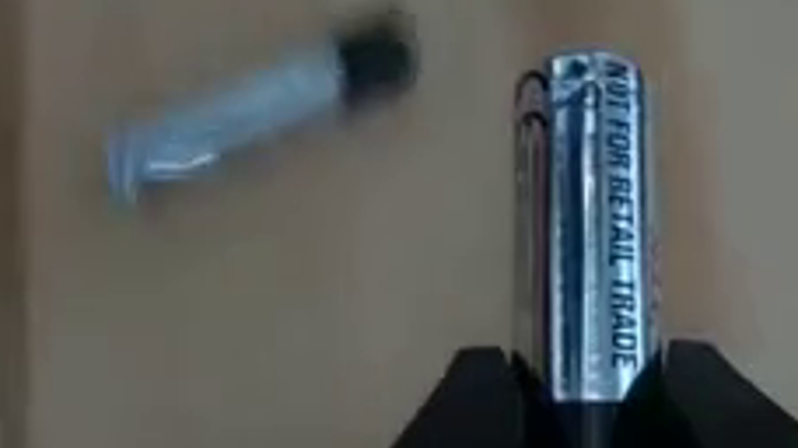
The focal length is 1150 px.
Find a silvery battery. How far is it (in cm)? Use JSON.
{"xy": [589, 337], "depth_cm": 10.3}
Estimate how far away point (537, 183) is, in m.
0.109
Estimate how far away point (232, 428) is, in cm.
14.1
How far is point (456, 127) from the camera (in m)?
0.158
